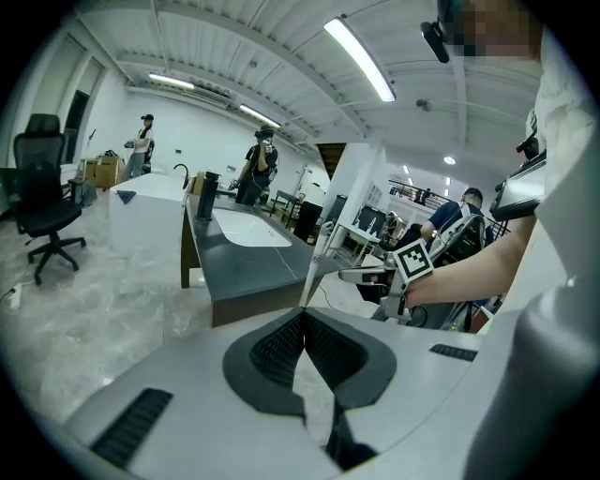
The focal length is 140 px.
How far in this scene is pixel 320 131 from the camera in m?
3.393

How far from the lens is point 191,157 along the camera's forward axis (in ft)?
10.178

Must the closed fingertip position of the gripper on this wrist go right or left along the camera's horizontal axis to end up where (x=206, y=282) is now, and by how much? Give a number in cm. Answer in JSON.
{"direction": "left", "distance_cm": 19.0}

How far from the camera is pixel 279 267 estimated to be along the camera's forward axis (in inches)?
15.87

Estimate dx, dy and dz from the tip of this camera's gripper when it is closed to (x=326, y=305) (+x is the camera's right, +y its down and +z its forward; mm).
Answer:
(272, 660, 1336)

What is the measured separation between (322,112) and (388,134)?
1.468 metres

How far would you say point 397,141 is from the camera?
83.33 inches

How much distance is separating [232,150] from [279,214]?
2482 mm

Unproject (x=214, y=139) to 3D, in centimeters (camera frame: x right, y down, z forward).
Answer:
(-248.7, -288.5, 320.7)

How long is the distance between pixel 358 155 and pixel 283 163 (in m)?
2.710

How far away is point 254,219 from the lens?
829 millimetres

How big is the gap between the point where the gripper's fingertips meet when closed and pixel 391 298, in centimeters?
23.6

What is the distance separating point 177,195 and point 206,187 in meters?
1.152

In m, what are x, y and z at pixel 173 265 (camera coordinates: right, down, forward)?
(-1.170, 0.244, 1.043)

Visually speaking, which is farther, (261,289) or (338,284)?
(338,284)

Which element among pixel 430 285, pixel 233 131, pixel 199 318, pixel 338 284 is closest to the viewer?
pixel 430 285

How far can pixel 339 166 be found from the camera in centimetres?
319.5

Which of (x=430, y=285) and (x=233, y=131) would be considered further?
(x=233, y=131)

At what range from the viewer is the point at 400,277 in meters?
0.236

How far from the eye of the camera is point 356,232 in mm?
2288

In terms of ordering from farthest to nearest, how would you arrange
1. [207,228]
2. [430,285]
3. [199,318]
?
[199,318] → [207,228] → [430,285]

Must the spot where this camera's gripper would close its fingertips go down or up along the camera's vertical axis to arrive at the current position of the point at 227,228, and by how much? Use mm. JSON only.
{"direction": "up", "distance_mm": 97}

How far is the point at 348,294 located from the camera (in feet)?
5.830

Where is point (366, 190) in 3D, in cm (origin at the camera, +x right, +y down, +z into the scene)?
(126.7, -94.8, 254.4)

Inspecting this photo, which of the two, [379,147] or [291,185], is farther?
[291,185]

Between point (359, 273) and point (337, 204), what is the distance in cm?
320.7

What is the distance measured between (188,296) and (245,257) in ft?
3.067
